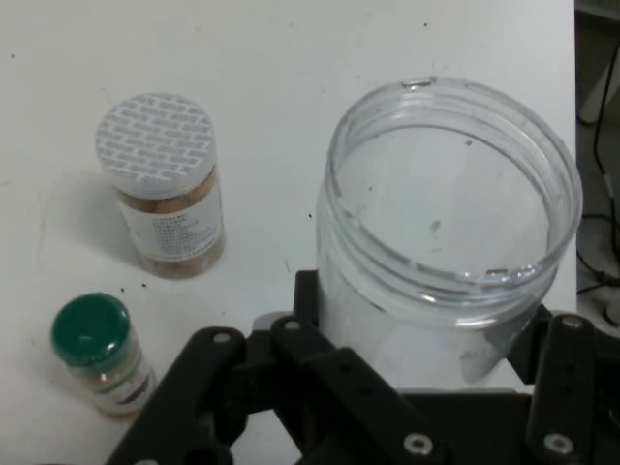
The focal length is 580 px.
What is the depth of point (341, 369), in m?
0.12
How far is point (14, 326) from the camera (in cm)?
38.3
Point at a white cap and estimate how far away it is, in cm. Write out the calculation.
Location: (153, 139)
Endpoints: (95, 152), (213, 139)
Apparent size = √((213 − 95)² + (152 − 139)²) = 119 px
Actual size ≈ 6.2 cm
Depth = focal length × actual size / apparent size = 580 × 6.2 / 119 = 30.2 cm
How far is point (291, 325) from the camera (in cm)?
14.6
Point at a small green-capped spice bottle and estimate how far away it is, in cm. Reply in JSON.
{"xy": [95, 343], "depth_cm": 27.9}
